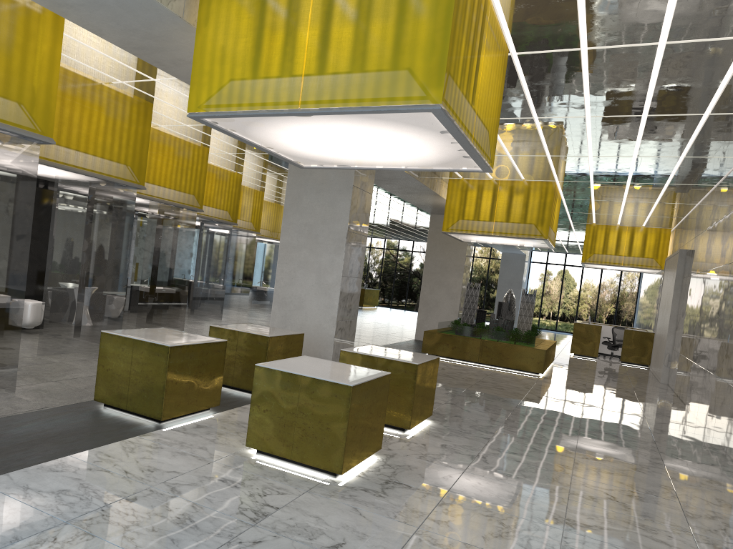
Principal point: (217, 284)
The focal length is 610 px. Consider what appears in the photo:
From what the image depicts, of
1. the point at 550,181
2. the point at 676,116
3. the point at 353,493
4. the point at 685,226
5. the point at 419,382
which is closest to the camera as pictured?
the point at 353,493

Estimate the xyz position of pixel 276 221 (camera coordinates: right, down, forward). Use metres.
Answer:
(3.30, -3.47, 34.26)

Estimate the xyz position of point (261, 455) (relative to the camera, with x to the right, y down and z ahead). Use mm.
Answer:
(542, 2175, 7720)

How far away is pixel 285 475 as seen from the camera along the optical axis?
7087 mm

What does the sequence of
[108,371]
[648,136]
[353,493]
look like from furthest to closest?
[648,136] → [108,371] → [353,493]

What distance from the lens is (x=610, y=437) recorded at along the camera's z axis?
36.9 ft

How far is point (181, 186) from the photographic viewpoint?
60.5ft

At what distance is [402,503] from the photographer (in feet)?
21.8

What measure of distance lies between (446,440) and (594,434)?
151 inches

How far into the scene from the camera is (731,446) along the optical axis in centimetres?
1071

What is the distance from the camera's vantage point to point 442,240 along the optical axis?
83.9 feet

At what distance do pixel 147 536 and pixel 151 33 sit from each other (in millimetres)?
6395

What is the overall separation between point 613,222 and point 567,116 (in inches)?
681

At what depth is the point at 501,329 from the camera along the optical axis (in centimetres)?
1996

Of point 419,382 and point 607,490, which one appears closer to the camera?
point 607,490

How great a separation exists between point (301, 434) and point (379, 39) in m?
4.50

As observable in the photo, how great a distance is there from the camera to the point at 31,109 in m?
8.90

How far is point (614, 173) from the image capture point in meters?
16.2

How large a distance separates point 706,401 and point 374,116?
40.0 feet

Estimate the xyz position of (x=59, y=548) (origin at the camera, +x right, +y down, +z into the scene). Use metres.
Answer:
(-1.26, 2.08, 4.79)

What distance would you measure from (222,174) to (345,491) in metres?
17.6

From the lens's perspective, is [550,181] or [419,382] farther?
[550,181]

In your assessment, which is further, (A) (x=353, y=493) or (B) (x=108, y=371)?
(B) (x=108, y=371)
